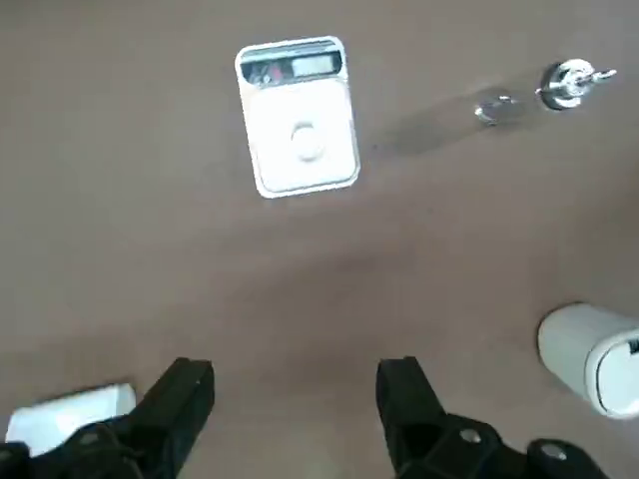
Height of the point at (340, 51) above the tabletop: 2.0 cm.
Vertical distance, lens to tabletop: 58.3 cm.
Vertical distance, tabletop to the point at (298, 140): 2.4 cm.
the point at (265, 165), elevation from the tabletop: 2.1 cm.
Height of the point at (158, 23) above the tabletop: 0.0 cm.
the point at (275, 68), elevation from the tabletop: 1.9 cm.
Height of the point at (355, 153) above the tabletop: 2.5 cm.
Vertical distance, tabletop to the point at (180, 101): 0.0 cm.
